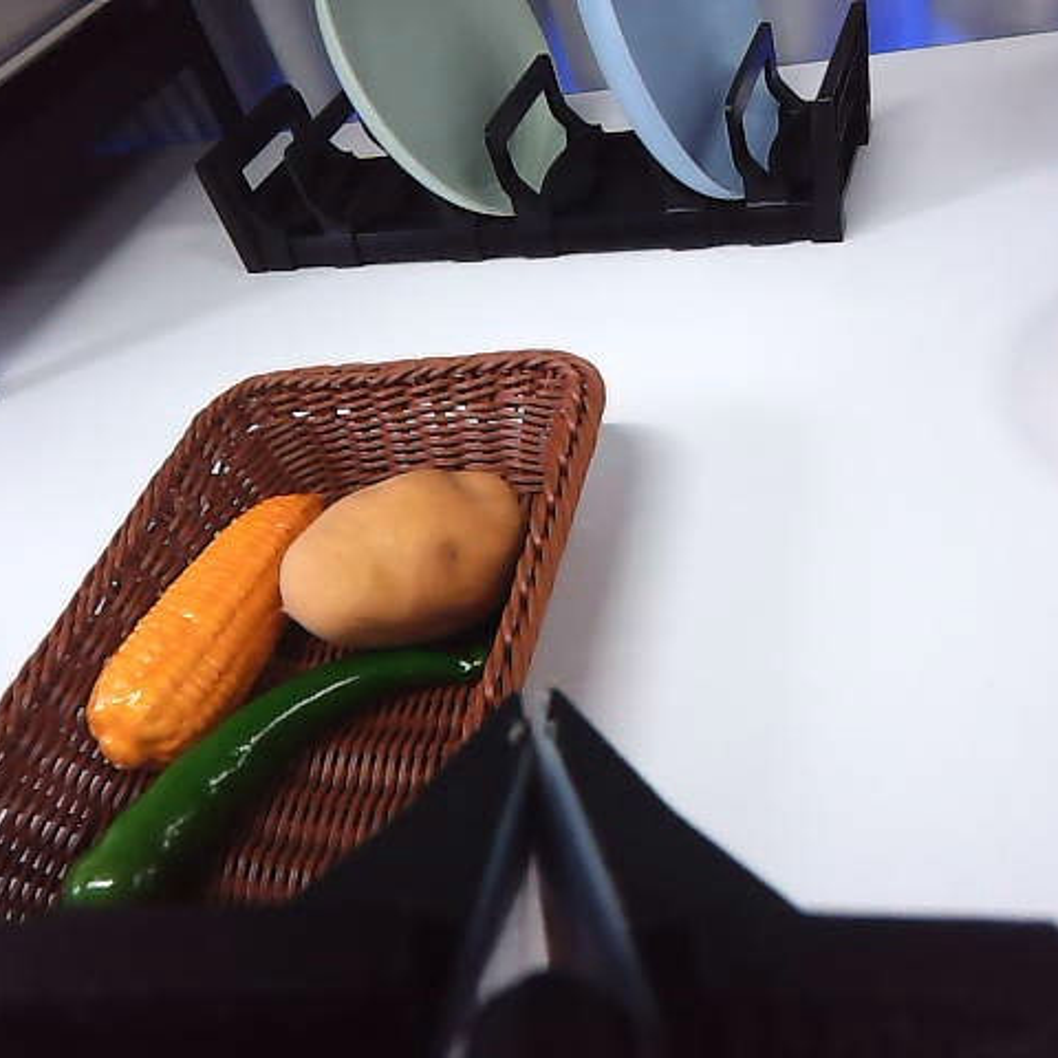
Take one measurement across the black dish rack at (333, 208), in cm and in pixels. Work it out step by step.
Actual size ≈ 11.5 cm
Edges: (528, 69), (555, 254)
Size in pixels = √((555 − 528)² + (254 − 69)²) = 187 px
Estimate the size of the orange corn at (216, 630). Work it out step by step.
Actual size ≈ 12.9 cm
Edges: (107, 758), (321, 508)
Size in pixels = √((321 − 107)² + (758 − 508)²) = 329 px
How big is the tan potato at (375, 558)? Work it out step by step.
Actual size ≈ 8.3 cm
Edges: (283, 558), (514, 558)
Size in pixels = 514 − 283 = 231 px
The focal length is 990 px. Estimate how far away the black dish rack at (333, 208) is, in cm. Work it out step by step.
Depth = focal length × actual size ÷ size in pixels = 990 × 11.5 ÷ 187 = 60.9 cm
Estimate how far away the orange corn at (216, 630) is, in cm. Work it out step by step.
Depth = focal length × actual size ÷ size in pixels = 990 × 12.9 ÷ 329 = 38.8 cm
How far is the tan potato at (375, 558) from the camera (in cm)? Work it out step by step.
Depth = focal length × actual size ÷ size in pixels = 990 × 8.3 ÷ 231 = 35.6 cm
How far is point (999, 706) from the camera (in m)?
0.330
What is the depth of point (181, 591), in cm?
38.0
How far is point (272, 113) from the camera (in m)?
0.688
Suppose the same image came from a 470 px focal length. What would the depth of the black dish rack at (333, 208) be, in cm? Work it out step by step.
Depth = focal length × actual size ÷ size in pixels = 470 × 11.5 ÷ 187 = 28.9 cm
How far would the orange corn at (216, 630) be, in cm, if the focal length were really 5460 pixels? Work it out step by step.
Depth = focal length × actual size ÷ size in pixels = 5460 × 12.9 ÷ 329 = 214.1 cm
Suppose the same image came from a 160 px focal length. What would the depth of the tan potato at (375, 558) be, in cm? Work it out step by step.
Depth = focal length × actual size ÷ size in pixels = 160 × 8.3 ÷ 231 = 5.7 cm
